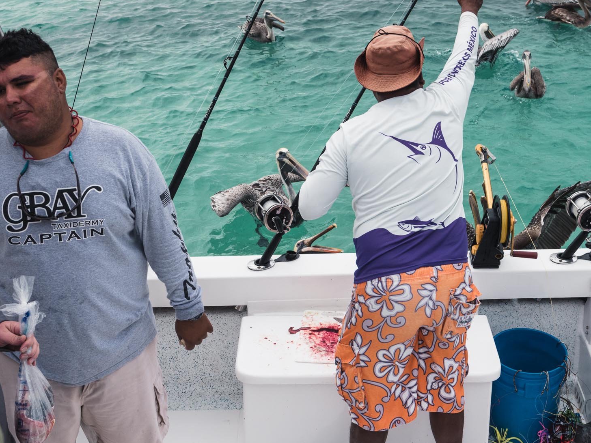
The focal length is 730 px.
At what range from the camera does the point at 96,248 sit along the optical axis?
82.3 inches

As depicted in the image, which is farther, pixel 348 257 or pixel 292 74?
pixel 292 74

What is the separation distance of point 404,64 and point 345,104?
7.25 metres

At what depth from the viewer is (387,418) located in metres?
2.34

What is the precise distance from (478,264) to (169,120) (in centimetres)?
695

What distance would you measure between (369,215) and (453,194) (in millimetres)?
265

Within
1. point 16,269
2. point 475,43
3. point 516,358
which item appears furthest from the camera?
point 516,358

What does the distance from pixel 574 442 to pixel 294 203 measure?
1.46 meters

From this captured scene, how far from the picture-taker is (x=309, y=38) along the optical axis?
1081 cm

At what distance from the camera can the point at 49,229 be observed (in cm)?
204

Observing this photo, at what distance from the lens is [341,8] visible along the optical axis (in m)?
11.5

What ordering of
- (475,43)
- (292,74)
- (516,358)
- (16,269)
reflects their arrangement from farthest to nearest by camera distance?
(292,74) > (516,358) > (475,43) > (16,269)

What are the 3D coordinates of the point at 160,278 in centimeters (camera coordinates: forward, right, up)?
(231, -41, -17)

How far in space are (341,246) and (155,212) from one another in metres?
4.80

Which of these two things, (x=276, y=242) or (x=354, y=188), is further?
(x=276, y=242)

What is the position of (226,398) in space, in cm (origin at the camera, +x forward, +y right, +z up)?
(316, -28, -74)

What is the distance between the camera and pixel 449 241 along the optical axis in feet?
7.22

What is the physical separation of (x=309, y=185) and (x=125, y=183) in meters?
0.53

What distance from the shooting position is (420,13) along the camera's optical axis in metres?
11.4

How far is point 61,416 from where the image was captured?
89.2 inches

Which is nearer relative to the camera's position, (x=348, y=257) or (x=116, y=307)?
(x=116, y=307)

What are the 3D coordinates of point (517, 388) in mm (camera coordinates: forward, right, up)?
(2730, 837, -632)

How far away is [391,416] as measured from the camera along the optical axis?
234cm
